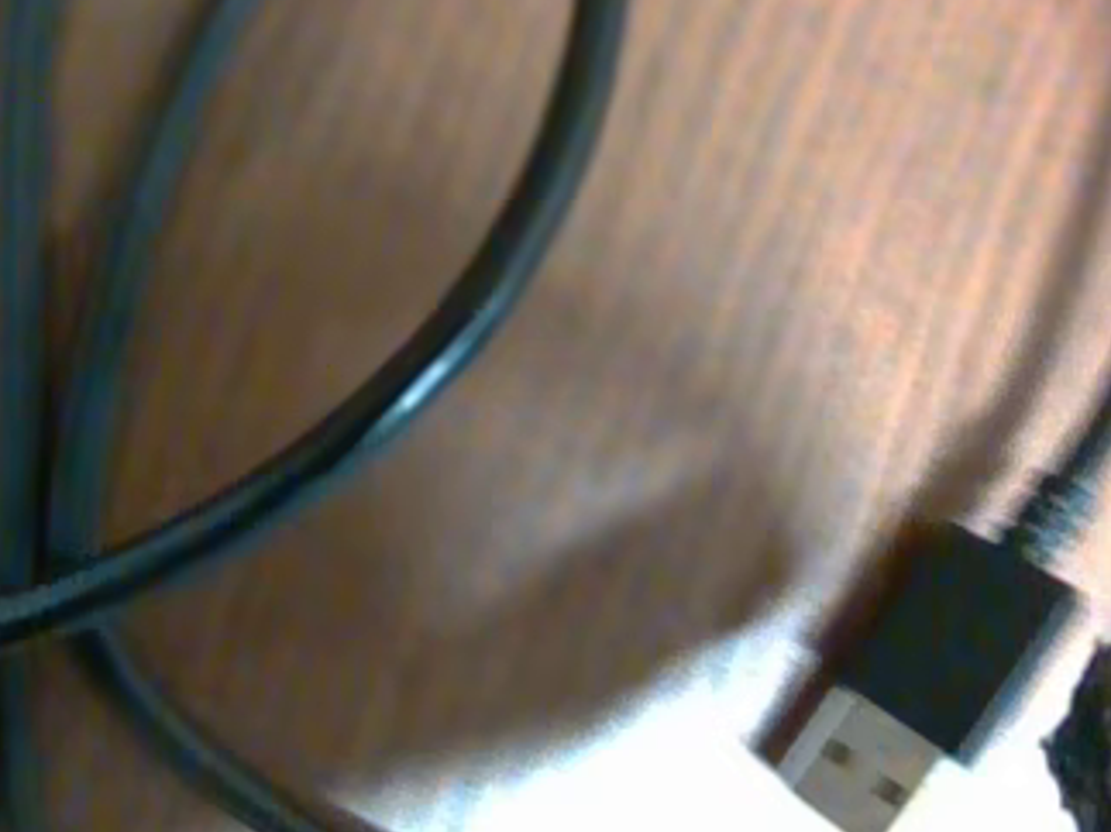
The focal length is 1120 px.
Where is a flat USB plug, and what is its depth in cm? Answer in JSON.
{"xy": [937, 672], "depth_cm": 11.6}
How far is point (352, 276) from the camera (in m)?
0.106
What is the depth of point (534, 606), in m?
0.111
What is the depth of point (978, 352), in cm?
12.1
